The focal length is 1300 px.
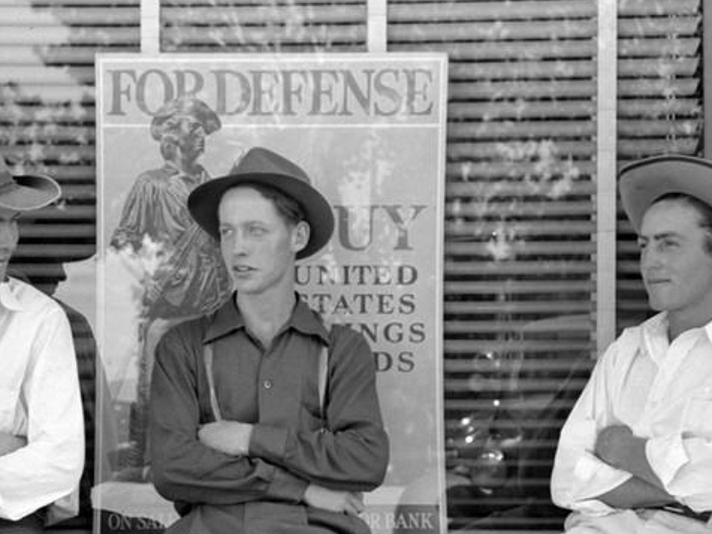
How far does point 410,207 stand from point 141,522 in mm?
1444

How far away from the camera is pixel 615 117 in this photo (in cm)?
460

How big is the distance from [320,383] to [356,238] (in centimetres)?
82

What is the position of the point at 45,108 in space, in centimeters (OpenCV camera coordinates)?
(-109, -56, 454)

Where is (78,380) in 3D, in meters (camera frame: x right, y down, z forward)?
(-0.88, 0.36, 4.06)

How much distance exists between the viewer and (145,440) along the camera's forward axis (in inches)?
175

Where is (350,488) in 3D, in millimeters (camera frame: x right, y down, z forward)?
(-15, 639, 3728)

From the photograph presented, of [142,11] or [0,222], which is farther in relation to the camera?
[142,11]

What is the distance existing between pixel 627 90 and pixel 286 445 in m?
1.84

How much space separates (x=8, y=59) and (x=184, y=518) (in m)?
1.82

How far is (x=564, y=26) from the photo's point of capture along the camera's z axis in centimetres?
463

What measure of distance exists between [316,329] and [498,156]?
108cm

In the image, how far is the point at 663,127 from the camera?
4580mm

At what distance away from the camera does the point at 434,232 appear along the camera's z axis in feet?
15.0

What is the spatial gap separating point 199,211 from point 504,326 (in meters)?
1.16

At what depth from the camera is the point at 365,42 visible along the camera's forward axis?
4623mm

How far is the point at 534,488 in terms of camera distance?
452 centimetres

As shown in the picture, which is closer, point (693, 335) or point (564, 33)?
point (693, 335)

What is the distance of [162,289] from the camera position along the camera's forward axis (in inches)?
179

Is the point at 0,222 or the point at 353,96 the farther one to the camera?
the point at 353,96

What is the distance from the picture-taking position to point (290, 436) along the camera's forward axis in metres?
3.69
